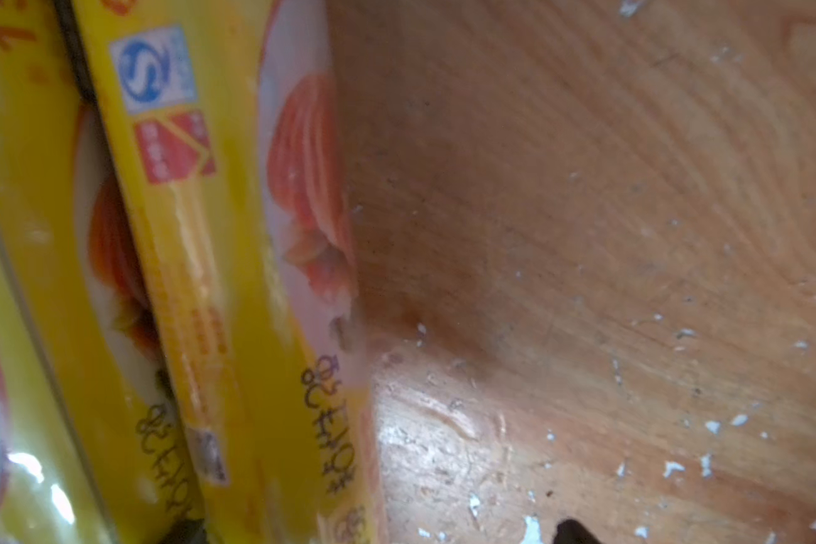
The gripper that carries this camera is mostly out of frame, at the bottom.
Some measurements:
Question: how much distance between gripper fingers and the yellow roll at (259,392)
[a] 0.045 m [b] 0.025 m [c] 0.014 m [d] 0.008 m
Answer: a

